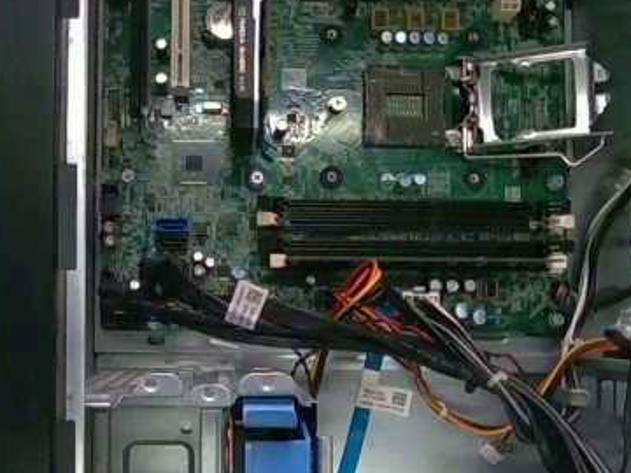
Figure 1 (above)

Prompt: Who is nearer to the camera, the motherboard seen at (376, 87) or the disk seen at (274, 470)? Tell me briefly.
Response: Looks like the disk.

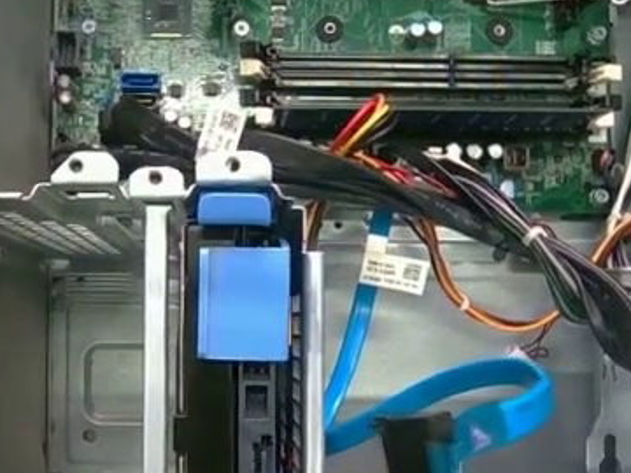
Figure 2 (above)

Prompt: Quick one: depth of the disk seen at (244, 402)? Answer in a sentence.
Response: The camera is 0.161 m from the disk seen at (244, 402).

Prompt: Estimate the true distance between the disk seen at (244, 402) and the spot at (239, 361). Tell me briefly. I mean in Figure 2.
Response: Just about 0.010 m.

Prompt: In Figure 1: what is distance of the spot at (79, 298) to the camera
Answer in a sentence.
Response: It's about 0.199 m away.

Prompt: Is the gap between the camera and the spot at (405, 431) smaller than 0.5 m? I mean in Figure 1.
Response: yes

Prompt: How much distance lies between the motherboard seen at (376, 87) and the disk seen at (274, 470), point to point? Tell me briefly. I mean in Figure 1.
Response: Somewhere around 0.226 m.

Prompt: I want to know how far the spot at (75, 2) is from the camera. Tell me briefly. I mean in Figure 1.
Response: Depth: 0.207 m.

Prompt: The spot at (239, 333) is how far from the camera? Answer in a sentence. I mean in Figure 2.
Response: I'd estimate 0.158 m.

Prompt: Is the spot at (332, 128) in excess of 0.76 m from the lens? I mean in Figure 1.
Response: no

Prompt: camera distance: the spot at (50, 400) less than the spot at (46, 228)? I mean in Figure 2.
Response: no

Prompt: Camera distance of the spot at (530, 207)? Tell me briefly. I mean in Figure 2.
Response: Estimated at 0.318 m.

